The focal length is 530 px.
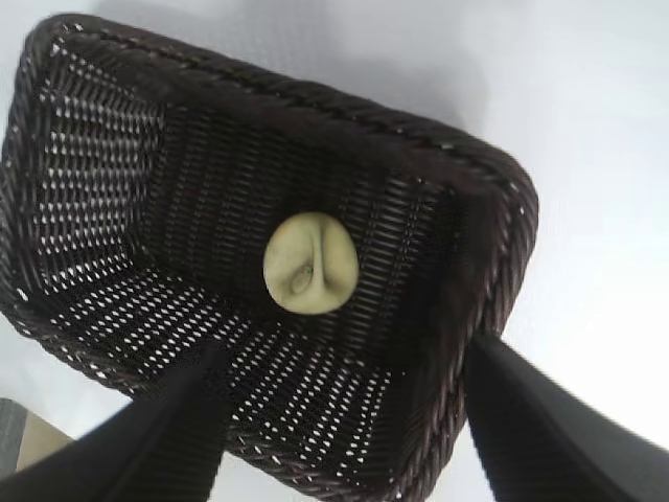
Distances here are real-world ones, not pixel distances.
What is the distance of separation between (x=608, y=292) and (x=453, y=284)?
9.1 centimetres

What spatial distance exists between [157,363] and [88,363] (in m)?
0.040

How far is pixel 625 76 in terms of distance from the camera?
30.1 centimetres

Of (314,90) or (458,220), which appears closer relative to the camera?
(314,90)

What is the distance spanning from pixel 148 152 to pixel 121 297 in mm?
105

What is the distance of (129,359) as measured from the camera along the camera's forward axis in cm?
32.1

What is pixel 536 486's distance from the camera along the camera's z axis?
8.6 centimetres

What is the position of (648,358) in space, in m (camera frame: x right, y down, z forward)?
(0.174, 0.067, 0.304)

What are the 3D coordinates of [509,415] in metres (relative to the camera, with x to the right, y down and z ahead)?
(0.031, 0.032, 0.097)

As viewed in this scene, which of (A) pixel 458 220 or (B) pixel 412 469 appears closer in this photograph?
(B) pixel 412 469

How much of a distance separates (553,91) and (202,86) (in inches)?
7.79

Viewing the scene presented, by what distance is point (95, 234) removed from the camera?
378 mm

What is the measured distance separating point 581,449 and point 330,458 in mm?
225

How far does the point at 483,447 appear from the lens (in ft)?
0.366

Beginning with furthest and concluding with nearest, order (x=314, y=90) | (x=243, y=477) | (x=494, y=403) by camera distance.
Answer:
(x=243, y=477) > (x=314, y=90) > (x=494, y=403)

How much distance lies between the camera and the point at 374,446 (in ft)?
0.930

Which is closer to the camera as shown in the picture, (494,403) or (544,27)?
(494,403)

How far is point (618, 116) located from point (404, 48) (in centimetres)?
13.0

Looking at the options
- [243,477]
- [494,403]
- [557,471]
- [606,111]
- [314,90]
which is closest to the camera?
[557,471]

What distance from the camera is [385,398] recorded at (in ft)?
1.061

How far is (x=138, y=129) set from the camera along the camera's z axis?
0.376 meters

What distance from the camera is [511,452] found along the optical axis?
96 millimetres

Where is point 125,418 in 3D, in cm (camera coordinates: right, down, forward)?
(-3.3, 2.8, 8.5)
